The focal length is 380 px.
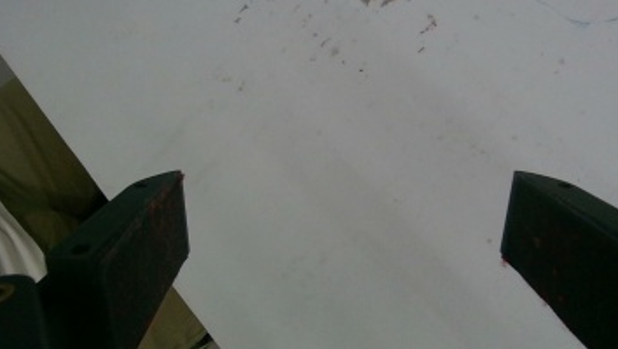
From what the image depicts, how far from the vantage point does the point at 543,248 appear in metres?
0.085

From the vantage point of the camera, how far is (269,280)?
0.212 m

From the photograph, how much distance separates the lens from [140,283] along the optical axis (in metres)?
0.076

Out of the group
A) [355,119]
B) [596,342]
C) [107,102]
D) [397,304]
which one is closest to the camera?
[596,342]

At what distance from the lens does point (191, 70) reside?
245 millimetres

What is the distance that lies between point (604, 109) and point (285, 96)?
17.7 centimetres

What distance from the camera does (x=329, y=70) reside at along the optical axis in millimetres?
230

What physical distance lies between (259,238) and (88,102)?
0.149 m

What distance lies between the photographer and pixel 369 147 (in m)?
0.218

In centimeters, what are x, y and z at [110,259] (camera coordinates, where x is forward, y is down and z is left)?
(6.5, 1.4, 3.4)

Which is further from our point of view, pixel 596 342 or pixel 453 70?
pixel 453 70

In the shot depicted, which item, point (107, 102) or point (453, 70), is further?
point (107, 102)

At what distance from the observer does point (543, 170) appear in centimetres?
20.2

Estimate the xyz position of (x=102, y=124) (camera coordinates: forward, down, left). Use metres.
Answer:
(0.245, -0.032, 0.135)

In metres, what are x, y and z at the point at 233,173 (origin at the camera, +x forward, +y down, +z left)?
(0.227, -0.001, 0.045)

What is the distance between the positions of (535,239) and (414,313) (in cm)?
12.5

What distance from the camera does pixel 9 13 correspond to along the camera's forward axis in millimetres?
272

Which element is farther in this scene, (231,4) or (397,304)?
(231,4)

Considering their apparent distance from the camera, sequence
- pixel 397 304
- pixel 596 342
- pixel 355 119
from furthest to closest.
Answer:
pixel 355 119 → pixel 397 304 → pixel 596 342

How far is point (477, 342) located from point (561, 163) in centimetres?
10.4

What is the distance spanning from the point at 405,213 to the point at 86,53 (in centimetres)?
23.7

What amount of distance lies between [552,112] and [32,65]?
0.333 m

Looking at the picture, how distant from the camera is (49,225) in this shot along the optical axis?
1.155 ft
